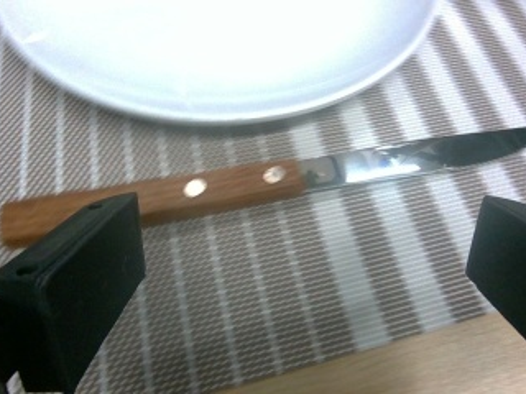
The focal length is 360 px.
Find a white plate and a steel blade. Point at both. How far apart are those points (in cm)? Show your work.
White plate: at (212, 50), depth ≈ 15.7 cm
Steel blade: at (424, 156), depth ≈ 13.8 cm
Offset in the image plane ≈ 9.8 cm
Depth offset = 15.7 − 13.8 = 1.9 cm
Distance = √(offset in the image plane² + depth offset²) = √(9.8² + 1.9²) = 10.0 cm
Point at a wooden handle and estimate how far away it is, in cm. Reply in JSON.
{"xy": [173, 192], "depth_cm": 11.8}
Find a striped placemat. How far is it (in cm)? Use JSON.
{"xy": [319, 271], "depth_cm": 12.0}
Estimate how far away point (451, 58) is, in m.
0.164
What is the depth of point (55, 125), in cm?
14.0
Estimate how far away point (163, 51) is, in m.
0.155
